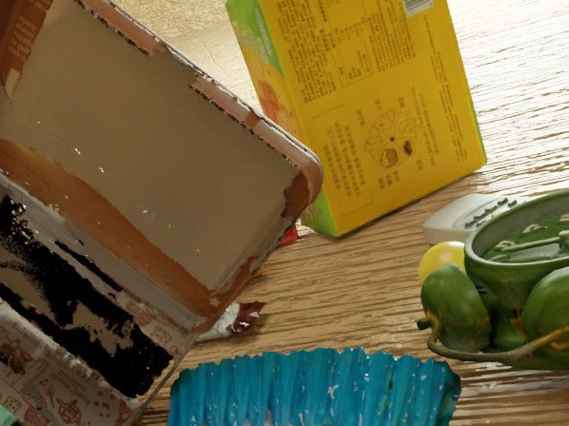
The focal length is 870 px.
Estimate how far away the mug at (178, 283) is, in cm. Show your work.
Endpoints: (129, 238), (266, 258)
True size ≈ 11.4 cm
Apparent size = √((266 - 129)² + (258 - 238)²) = 138 px
Distance = focal length · true size / apparent size = 870 · 11.4 / 138 = 71.9 cm
